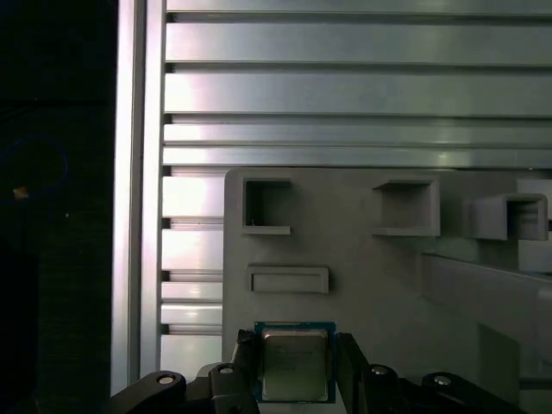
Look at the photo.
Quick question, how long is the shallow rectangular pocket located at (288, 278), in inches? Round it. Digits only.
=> 2
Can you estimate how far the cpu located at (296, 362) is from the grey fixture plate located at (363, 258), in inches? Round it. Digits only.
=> 5
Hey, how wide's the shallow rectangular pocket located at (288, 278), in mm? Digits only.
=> 19
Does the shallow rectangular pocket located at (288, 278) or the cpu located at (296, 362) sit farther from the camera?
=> shallow rectangular pocket
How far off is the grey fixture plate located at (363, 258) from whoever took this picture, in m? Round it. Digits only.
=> 0.25
